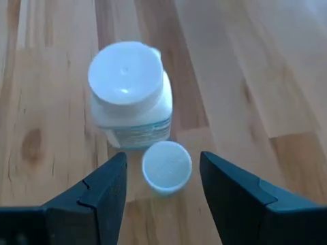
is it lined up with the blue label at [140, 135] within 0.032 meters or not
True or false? True
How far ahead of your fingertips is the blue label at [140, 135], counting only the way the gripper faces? 3.9 centimeters
